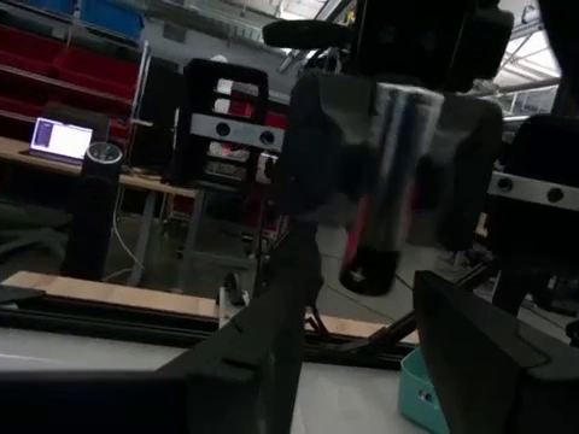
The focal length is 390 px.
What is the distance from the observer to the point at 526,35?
12.361 feet

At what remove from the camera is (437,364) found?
0.09m

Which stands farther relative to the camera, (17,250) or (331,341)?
(17,250)

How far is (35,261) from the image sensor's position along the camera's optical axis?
2812mm

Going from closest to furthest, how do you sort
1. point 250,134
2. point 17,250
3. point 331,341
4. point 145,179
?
1. point 250,134
2. point 331,341
3. point 145,179
4. point 17,250

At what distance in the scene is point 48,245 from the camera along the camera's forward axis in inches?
116.83

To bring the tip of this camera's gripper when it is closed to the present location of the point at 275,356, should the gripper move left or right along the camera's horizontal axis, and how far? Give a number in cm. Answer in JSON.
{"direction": "left", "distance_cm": 2.1}

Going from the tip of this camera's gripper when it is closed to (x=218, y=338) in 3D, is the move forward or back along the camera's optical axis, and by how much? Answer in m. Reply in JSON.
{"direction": "back", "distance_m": 0.040}

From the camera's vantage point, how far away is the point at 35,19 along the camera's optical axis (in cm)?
353.1

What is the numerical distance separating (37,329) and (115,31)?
3731mm

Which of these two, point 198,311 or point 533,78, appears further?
point 533,78

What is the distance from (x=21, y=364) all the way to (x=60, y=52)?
3.83 metres

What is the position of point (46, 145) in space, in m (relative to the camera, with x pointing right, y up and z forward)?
(-1.571, 0.466, 2.656)

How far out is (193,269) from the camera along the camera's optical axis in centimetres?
303.1

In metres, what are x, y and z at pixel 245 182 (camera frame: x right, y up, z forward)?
(-0.019, 0.016, 0.179)

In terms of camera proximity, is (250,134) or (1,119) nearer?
(250,134)

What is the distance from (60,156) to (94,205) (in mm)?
1446

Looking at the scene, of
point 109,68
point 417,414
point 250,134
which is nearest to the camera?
point 250,134

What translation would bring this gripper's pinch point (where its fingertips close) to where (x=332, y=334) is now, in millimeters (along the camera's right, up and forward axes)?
(51, -169, 515)

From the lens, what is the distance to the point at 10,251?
2866 mm

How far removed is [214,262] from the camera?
10.060ft

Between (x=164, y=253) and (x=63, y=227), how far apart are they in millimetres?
773

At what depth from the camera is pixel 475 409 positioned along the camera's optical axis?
6.9cm

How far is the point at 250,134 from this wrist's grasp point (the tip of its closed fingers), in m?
0.09

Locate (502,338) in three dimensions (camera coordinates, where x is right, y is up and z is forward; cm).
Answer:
(3.6, -2.1, 6.3)

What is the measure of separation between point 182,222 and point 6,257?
4.150ft
